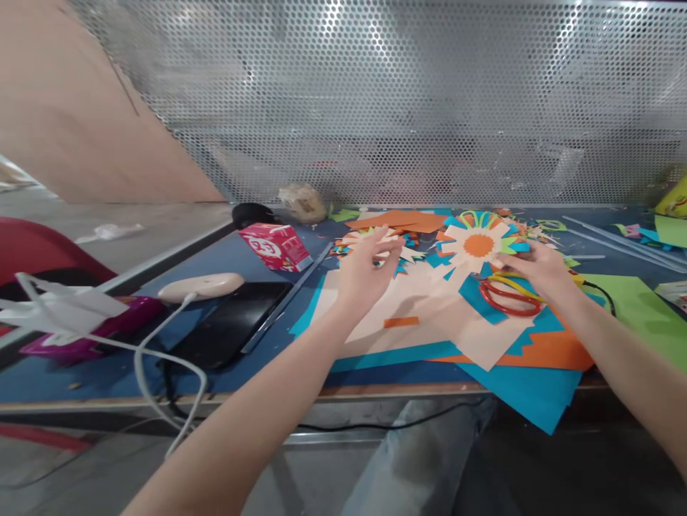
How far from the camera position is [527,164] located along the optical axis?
0.65 metres

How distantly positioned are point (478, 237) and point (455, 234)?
0.106ft

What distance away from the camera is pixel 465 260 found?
27.2 centimetres

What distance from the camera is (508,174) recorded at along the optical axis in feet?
2.18

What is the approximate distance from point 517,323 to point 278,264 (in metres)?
0.42

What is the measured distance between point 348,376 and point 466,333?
0.491ft

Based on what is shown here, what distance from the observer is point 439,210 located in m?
0.61

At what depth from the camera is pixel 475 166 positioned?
0.71 meters

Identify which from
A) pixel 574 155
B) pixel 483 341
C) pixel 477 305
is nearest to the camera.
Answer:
pixel 483 341

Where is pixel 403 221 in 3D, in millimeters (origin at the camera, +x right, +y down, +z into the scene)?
(147, -126, 582)

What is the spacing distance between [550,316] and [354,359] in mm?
268

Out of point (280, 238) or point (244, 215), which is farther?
point (244, 215)

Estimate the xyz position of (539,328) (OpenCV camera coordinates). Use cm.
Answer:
(24.6, 12.6, 23.0)

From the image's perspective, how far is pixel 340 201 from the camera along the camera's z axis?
751 millimetres

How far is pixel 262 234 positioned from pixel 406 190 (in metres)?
0.48

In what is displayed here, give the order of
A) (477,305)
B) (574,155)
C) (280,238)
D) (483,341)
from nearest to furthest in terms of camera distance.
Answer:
(483,341)
(477,305)
(280,238)
(574,155)

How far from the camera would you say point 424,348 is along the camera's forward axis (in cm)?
26.5

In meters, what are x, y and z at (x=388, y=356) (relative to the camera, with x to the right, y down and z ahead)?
(0.050, 0.154, 0.274)

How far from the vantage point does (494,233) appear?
251 mm

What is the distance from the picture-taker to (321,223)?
0.67 m

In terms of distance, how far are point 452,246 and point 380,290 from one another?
0.389 feet

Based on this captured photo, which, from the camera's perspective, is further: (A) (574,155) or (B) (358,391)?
(A) (574,155)
